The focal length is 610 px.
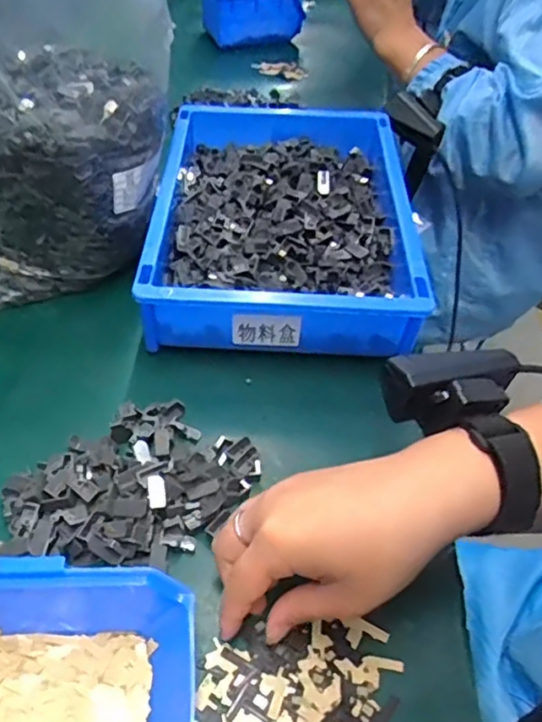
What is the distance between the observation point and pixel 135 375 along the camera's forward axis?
1.550ft

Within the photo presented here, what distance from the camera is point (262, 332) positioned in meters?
0.46

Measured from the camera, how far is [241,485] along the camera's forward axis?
38.7 cm

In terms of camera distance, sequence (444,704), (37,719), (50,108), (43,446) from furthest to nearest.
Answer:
1. (50,108)
2. (43,446)
3. (444,704)
4. (37,719)

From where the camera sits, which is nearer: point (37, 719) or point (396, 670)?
point (37, 719)

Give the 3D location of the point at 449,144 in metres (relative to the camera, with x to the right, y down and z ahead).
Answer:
(0.183, -0.222, 0.679)

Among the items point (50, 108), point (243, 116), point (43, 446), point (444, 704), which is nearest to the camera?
point (444, 704)

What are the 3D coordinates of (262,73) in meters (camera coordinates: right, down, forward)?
(-0.017, -0.399, 0.901)

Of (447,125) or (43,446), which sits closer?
(43,446)

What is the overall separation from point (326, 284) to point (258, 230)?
0.262 feet

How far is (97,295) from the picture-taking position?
52.6 cm

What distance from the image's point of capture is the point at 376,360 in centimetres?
47.6

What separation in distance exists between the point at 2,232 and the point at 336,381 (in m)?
0.29

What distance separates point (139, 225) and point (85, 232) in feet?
0.16

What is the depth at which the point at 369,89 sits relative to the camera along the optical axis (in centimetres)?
90.8

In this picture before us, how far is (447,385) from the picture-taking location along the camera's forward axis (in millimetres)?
329

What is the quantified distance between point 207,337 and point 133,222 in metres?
0.12

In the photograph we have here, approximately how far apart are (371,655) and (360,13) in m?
0.67

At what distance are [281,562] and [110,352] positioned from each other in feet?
0.86

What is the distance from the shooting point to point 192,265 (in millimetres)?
495

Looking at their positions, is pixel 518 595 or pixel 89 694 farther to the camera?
pixel 518 595

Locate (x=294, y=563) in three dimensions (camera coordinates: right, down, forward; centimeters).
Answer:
(1.0, 9.6, 28.5)

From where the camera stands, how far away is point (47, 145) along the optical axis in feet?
1.38
